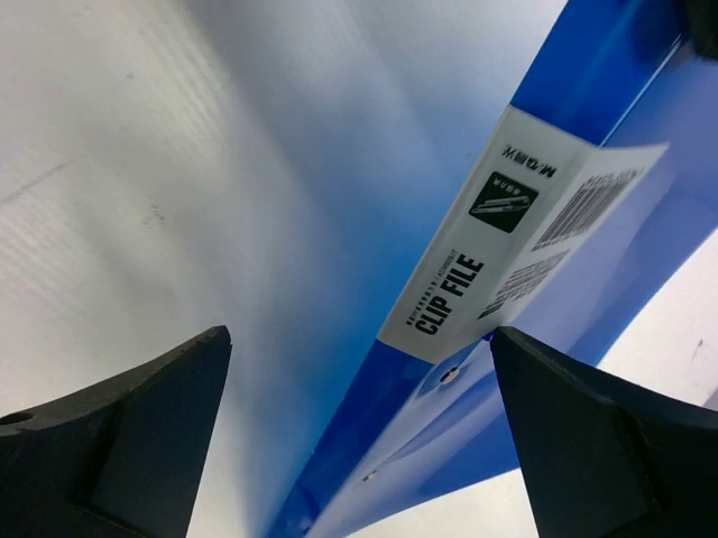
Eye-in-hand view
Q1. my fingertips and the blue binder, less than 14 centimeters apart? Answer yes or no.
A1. Yes.

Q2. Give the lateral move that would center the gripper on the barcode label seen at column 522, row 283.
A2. 4.8 centimeters right.

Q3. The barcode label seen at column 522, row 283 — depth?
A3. Approximately 12.8 centimeters.

